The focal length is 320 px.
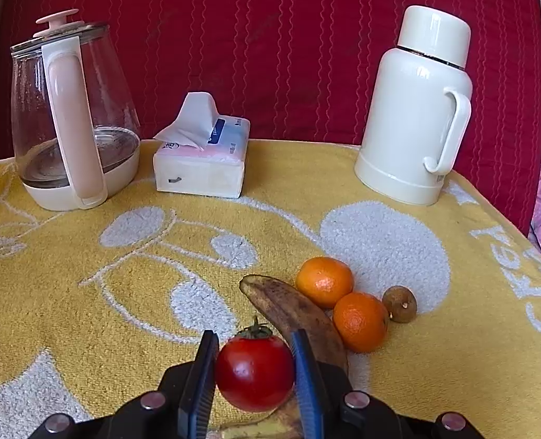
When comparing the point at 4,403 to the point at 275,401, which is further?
the point at 4,403

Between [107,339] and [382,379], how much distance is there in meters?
0.181

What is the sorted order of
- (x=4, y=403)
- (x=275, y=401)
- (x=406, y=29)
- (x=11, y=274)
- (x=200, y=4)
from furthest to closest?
(x=200, y=4)
(x=406, y=29)
(x=11, y=274)
(x=4, y=403)
(x=275, y=401)

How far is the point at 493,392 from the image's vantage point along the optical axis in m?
0.169

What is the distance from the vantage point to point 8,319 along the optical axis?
0.169m

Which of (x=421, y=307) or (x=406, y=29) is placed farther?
(x=406, y=29)

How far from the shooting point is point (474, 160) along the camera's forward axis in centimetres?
82.2

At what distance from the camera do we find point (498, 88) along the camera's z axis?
770mm

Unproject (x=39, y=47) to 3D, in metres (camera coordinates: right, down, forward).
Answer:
(-0.203, -0.165, 0.205)

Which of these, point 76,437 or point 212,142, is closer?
point 76,437

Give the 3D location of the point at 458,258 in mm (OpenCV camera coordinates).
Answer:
(195, 35, 292)

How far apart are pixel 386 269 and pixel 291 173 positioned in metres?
0.181

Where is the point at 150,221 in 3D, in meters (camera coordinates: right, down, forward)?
(-0.113, 0.000, 0.288)

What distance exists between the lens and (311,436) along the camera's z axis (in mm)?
68

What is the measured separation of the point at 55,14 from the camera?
0.707 ft

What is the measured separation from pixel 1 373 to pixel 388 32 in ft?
3.116

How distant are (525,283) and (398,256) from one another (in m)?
0.171

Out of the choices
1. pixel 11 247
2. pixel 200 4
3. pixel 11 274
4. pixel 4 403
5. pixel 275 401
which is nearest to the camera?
pixel 275 401

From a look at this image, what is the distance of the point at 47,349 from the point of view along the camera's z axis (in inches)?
6.36

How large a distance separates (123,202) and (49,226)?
0.083m

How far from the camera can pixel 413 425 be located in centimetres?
6.7

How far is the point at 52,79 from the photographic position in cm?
18.7

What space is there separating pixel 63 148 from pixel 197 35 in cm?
56.2
